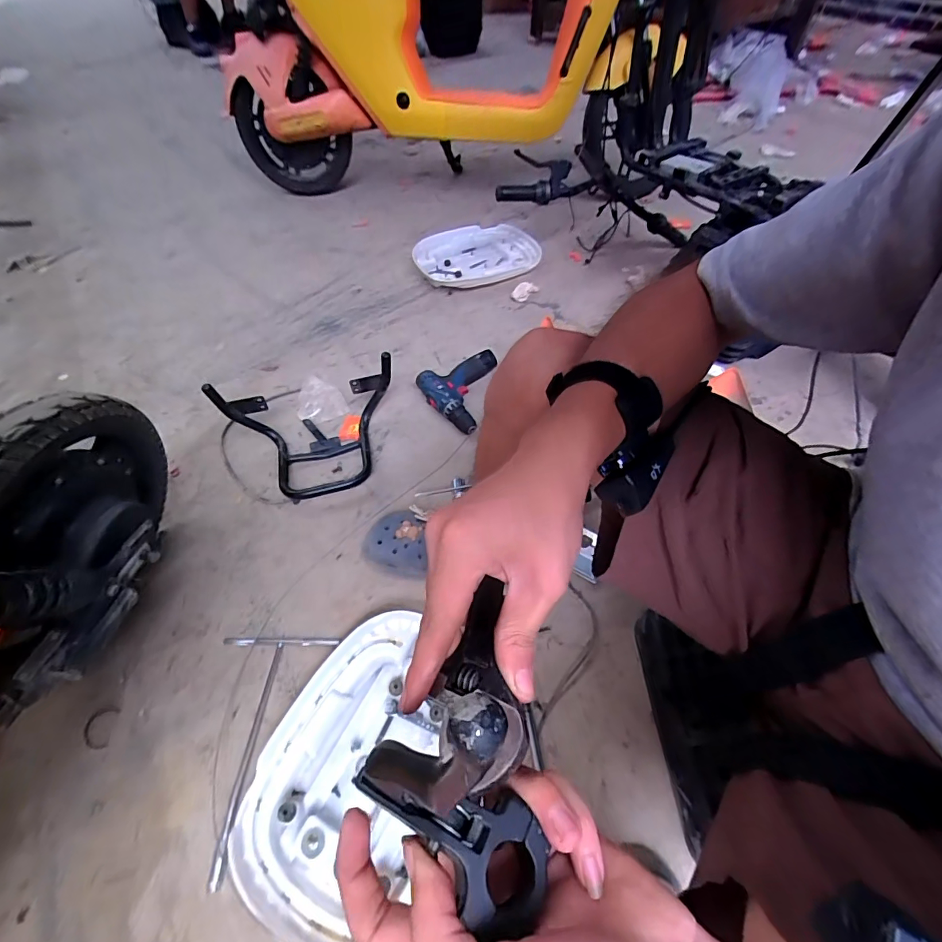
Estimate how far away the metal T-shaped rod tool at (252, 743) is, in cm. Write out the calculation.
Edges: (330, 637), (207, 893)
True size parallel to the image plane ≈ 37.7 cm
Size in the image = √((330 - 207)² + (893 - 637)²) = 284 px
Focal length ≈ 440 px
Distance = focal length · true size / size in the image = 440 · 37.7 / 284 = 58.4 cm
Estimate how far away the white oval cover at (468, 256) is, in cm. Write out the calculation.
Edges: (417, 269), (537, 241)
True size parallel to the image plane ≈ 36.0 cm
Size in the image = √((537 - 417)² + (269 - 241)²) = 123 px
Distance = focal length · true size / size in the image = 440 · 36.0 / 123 = 128.8 cm
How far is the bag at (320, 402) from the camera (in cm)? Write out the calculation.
Edges: (297, 410), (349, 410)
True size parallel to the image plane ≈ 11.6 cm
Size in the image = 349 - 297 = 52 px
Distance = focal length · true size / size in the image = 440 · 11.6 / 52 = 98.2 cm
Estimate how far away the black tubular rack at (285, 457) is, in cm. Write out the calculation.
Edges: (201, 390), (391, 355)
True size parallel to the image plane ≈ 36.3 cm
Size in the image = √((391 - 201)² + (390 - 355)²) = 193 px
Distance = focal length · true size / size in the image = 440 · 36.3 / 193 = 82.8 cm
